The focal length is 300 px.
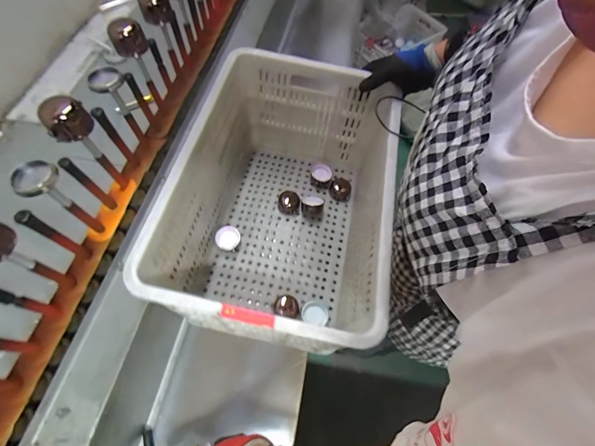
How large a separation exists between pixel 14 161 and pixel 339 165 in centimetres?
76.9

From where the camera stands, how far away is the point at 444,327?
0.457m

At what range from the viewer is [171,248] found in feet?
1.635

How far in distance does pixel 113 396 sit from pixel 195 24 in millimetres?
850

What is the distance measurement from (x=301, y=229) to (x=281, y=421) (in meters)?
0.414

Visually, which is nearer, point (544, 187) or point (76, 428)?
point (544, 187)

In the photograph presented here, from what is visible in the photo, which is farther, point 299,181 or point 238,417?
point 299,181

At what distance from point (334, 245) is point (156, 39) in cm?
59.5

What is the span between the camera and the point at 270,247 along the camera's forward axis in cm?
73.2

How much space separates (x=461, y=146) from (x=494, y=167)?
26 millimetres

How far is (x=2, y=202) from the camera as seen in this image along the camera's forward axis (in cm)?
61.8

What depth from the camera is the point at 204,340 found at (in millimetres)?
649

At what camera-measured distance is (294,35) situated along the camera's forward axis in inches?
49.43

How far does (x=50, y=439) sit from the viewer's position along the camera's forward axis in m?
0.420

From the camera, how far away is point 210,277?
69.4 cm

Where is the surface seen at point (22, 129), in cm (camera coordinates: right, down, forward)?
(-64.0, -21.8, 69.4)

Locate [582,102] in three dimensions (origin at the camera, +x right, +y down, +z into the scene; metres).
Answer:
(0.163, -0.069, 0.171)

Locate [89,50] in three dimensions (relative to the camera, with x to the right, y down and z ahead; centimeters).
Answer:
(-58.0, -48.1, 83.2)

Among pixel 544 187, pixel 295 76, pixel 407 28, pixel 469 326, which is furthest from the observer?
pixel 407 28

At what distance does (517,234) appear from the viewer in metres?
0.171

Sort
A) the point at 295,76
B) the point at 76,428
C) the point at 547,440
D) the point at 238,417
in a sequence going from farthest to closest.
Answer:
the point at 295,76
the point at 238,417
the point at 76,428
the point at 547,440

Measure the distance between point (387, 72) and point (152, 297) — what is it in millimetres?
547

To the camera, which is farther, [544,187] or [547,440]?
[544,187]
